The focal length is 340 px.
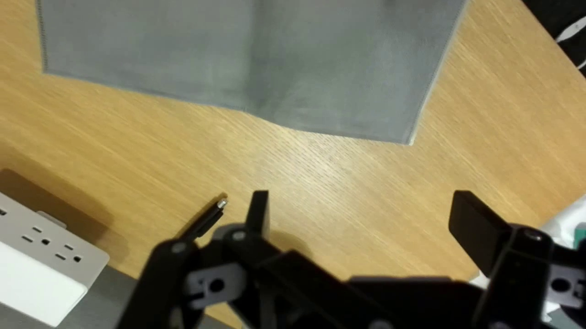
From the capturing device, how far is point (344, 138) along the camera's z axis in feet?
1.08

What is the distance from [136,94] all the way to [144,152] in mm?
59

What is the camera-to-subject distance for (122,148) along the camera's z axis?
331mm

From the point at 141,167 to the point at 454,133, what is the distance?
1.031 feet

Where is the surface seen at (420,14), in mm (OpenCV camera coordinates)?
(103, -125, 277)

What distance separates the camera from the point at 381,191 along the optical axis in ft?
1.18

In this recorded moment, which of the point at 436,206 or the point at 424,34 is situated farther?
the point at 436,206

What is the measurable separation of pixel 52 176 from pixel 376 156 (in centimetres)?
33.0

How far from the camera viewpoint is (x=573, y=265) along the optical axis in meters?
0.11

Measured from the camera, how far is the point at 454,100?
31.3cm

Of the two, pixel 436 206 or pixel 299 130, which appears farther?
pixel 436 206

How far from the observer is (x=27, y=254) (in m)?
0.29

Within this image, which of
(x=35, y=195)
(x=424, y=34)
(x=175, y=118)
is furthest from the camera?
(x=35, y=195)

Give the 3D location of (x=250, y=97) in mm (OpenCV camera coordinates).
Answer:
(-42, -63, 308)

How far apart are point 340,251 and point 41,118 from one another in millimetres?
337

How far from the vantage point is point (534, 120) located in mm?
324

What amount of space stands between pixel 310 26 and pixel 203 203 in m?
0.21

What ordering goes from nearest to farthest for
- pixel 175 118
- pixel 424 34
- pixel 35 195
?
pixel 424 34 → pixel 175 118 → pixel 35 195

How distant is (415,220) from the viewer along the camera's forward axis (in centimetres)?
37.8

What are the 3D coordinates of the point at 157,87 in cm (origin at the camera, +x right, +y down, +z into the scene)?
(-12.0, -6.8, 29.1)

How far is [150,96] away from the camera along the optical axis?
0.31 meters

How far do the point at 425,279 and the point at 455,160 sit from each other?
10.98 inches

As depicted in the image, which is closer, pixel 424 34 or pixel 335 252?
pixel 424 34
